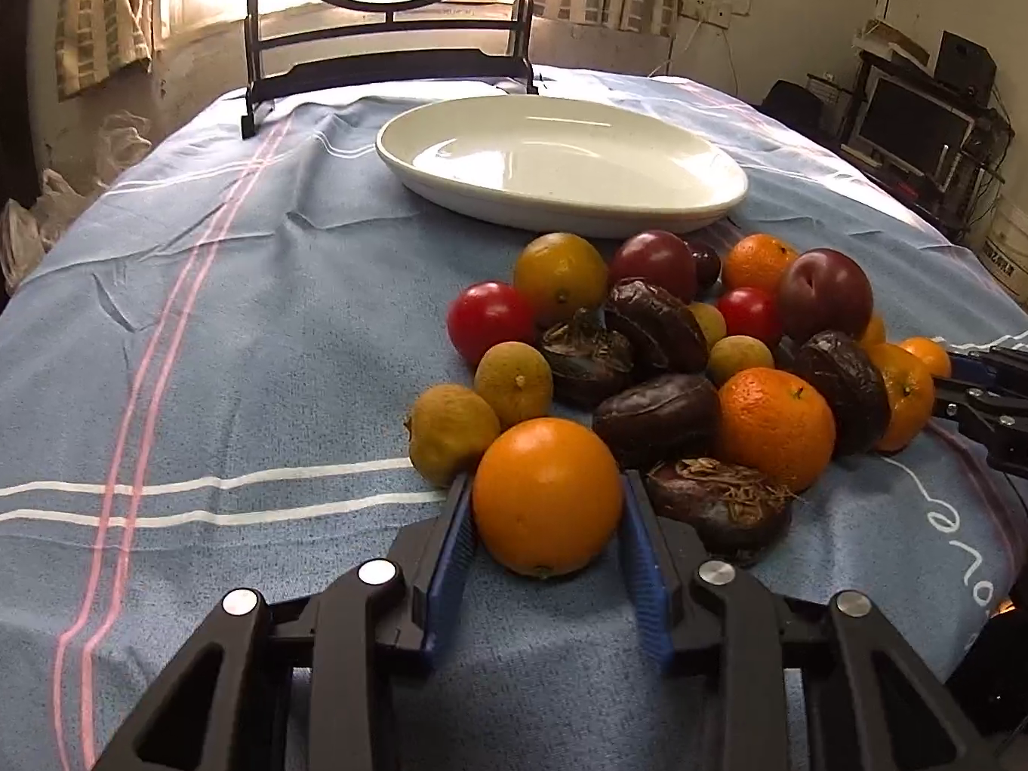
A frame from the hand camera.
the orange at <546, 487> span across:
1.4 inches.
camera depth of the white oval plate at <516, 160>:
12.7 inches.
the yellow fruit at <453, 425> distance from viewpoint:
4.7 inches.
